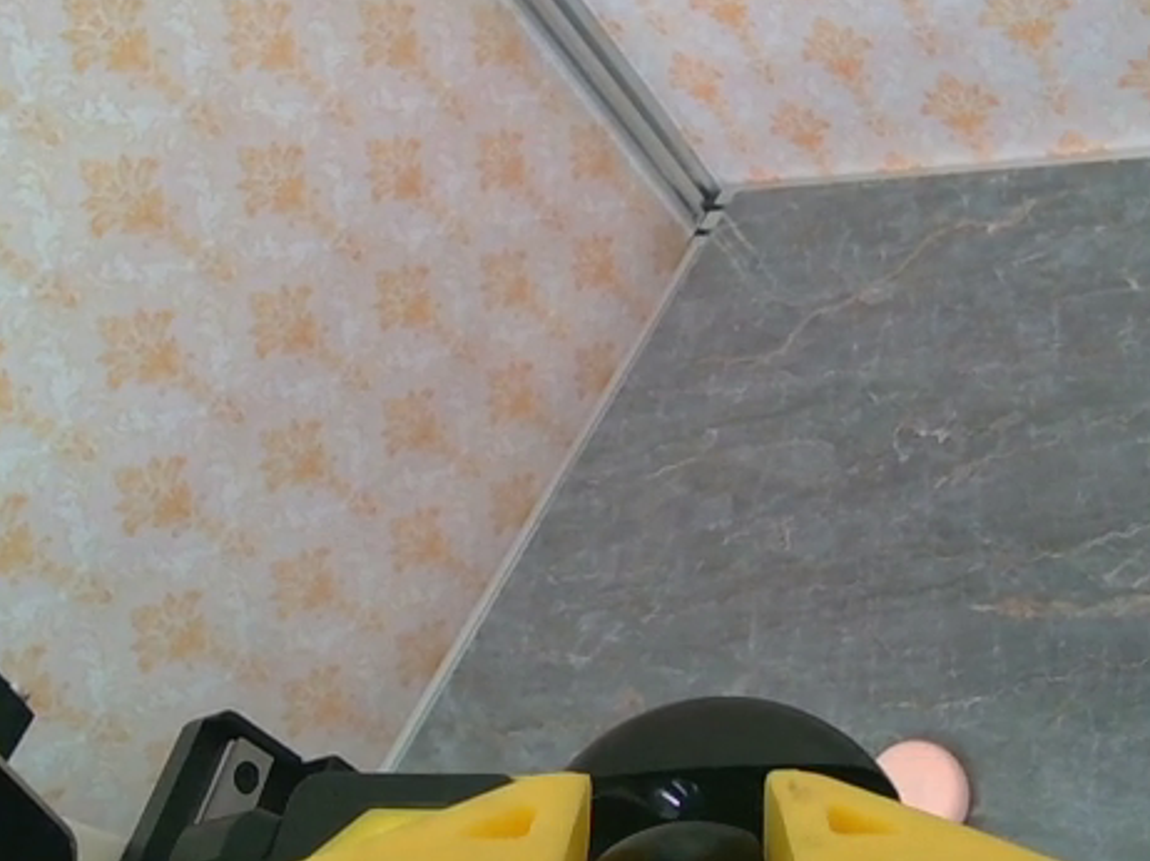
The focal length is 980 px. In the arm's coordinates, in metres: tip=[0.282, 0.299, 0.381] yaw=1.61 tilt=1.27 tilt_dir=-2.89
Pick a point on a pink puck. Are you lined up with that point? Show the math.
Pink puck: pixel (927, 775)
Going straight down, the gripper lands at: (715, 834)
Gap right in the picture ≈ -0.094 m, ignoring height (the point only appears right of the landing spot because of the viewpoint)
Gap up in the picture ≈ 0.155 m
Picture right, in the arm's axes = (cos(yaw), sin(yaw)) = (cos(1.61), sin(1.61)) = (-0.039, 0.999)
Picture up, in the arm's axes = (-sin(yaw), cos(yaw)) = (-0.999, -0.039)
Move = gap right × picture right + gap up × picture up = -0.094 × (-0.039, 0.999) + 0.155 × (-0.999, -0.039) = (-0.151, -0.100) m
Target = tip + move = (0.282, 0.299) + (-0.151, -0.100) = (0.131, 0.199) m
Distance to move = √((-0.151)² + (-0.100)²) = 0.181 m
Lined up (within 0.02 m)? 0.181 ≥ 0.02, so no
